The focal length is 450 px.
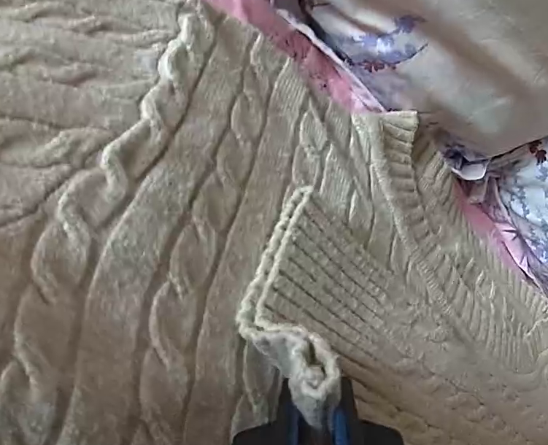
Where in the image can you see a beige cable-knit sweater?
(28, 216)

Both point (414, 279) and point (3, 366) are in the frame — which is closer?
point (3, 366)

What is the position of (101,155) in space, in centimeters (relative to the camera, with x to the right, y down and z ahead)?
(-4.2, -1.7, 10.3)

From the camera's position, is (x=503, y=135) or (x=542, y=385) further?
(x=542, y=385)

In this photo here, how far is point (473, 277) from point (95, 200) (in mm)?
208

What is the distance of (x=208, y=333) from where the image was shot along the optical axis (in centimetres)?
10.6

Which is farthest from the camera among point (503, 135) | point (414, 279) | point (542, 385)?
point (542, 385)

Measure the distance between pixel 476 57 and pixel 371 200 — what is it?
0.269 feet

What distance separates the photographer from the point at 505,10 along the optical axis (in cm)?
15.3

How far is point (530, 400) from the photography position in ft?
0.750

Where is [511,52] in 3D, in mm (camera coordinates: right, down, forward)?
(102, -79, 169)

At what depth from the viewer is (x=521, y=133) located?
218 millimetres

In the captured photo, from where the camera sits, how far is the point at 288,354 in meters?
0.110

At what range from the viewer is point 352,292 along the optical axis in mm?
151

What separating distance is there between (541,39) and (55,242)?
0.200 meters

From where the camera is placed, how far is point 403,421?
0.469ft

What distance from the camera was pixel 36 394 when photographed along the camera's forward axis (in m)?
0.067

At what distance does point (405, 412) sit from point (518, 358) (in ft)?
0.446
